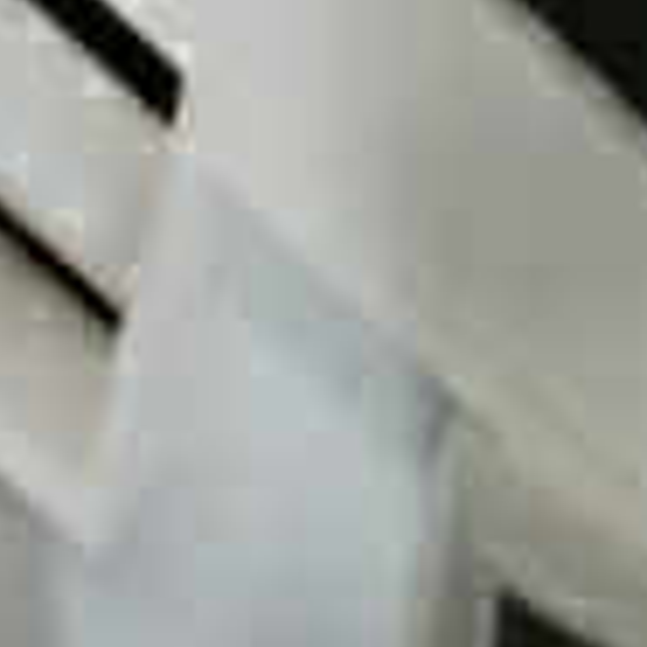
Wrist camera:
> i need the depth for the surface at 539,441
A rough figure will do. Answer in a sentence.
The picture puts the surface at 539,441 at a depth of 0.13 m.
> If I'm looking through this camera, how far away is the surface at 393,566? A rough figure will do. Answer in a sentence.
The distance between the lens and the surface at 393,566 is 0.16 m.
> Let me know how far beyond the surface at 212,66 the surface at 323,379 sits along the viewing direction. A rough figure will do. Answer in a sentence.
The surface at 323,379 sits deeper in the scene than the surface at 212,66, by 0.03 m.
> What distance is the surface at 66,184 from the camera at? A rough figure will do. Answer in a sentence.
The depth of the surface at 66,184 is 0.14 m.
> How far from the camera would you say the surface at 316,302 is? A rough figure will do. Answer in a sentence.
The estimated depth of the surface at 316,302 from the camera is 0.16 m.
> What's the depth to the surface at 80,302? A rough figure will do. Answer in a sentence.
From where the picture was taken, the surface at 80,302 is about 0.17 m away.
> I want to know how far the surface at 393,566 is from the surface at 323,379. A rough figure will do. Answer in a sentence.
As the crow flies, the surface at 393,566 to the surface at 323,379 is 0.02 m.
